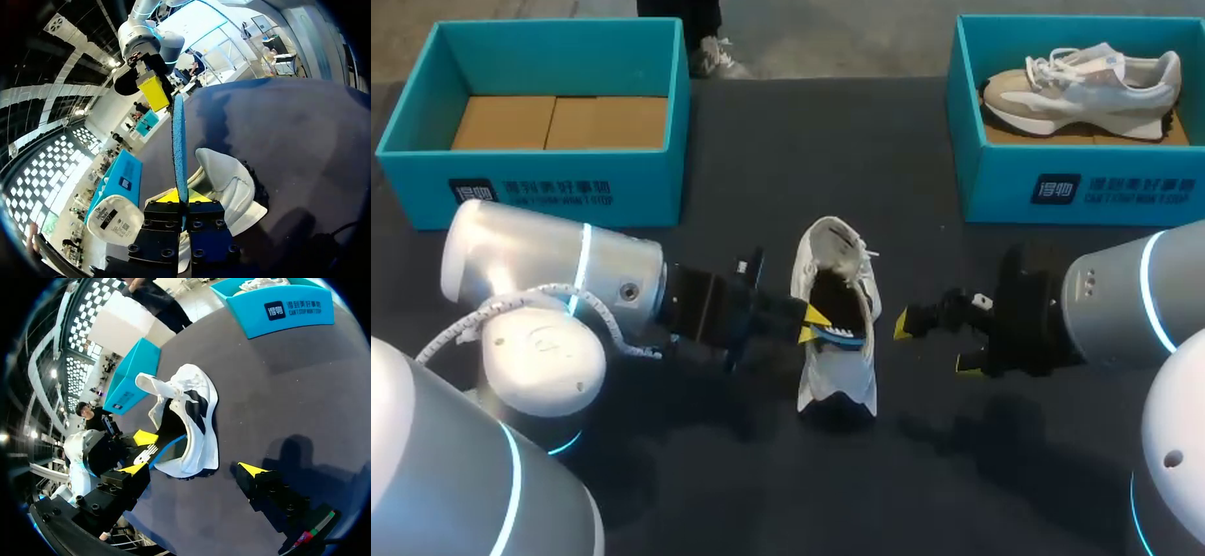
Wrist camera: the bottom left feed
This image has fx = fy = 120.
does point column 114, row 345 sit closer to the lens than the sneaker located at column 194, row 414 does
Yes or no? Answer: no
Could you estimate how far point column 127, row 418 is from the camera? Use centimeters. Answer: approximately 60.4 cm
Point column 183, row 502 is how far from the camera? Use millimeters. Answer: approximately 265 mm
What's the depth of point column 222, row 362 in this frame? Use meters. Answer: approximately 0.302 m
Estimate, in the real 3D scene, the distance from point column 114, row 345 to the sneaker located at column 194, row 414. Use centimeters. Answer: approximately 648.5 cm
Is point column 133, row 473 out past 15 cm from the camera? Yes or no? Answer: no
